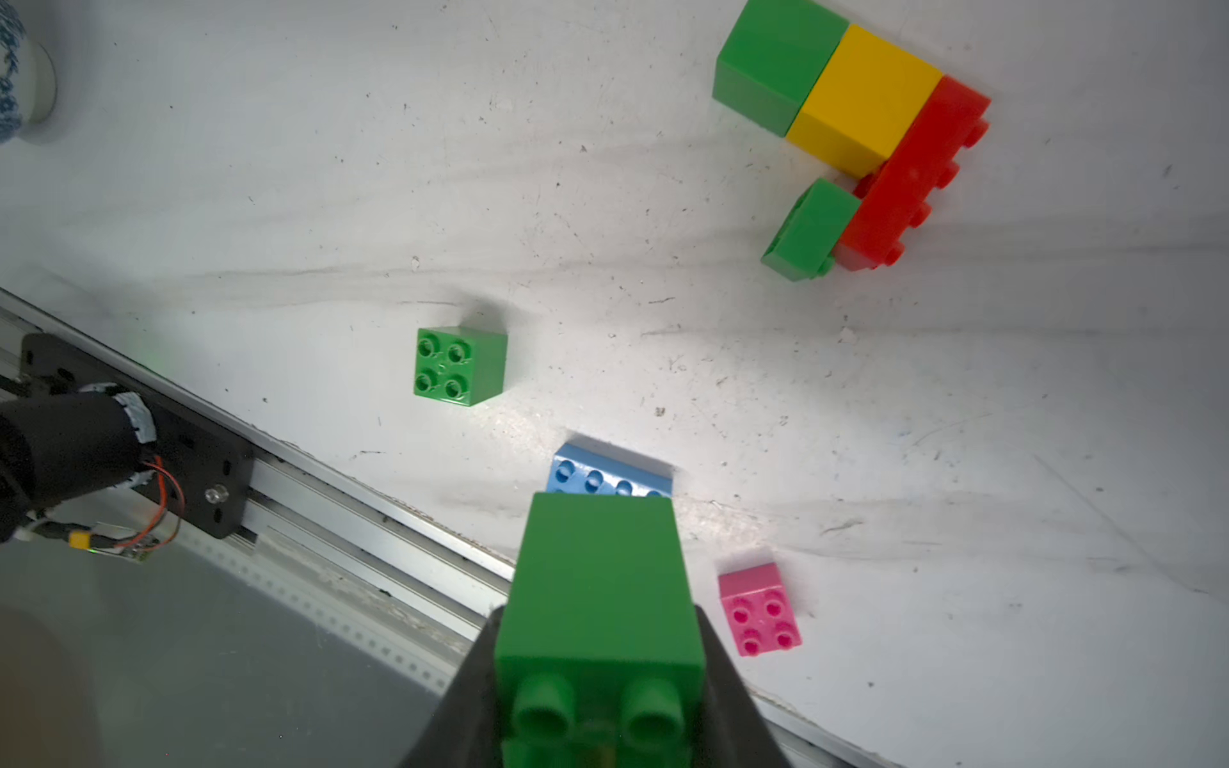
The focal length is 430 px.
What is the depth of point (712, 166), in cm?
20.9
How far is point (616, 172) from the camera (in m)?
0.218
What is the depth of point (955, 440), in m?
0.203
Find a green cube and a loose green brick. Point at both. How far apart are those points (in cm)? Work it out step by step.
Green cube: at (600, 564), depth ≈ 8.0 cm
Loose green brick: at (459, 366), depth ≈ 20.7 cm
Difference in the image plane ≈ 7.8 cm
Depth difference = 20.7 − 8.0 = 12.7 cm
Total distance = √(difference in the image plane² + depth difference²) = √(7.8² + 12.7²) = 14.9 cm
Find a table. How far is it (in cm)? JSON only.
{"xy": [664, 200], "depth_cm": 21.5}
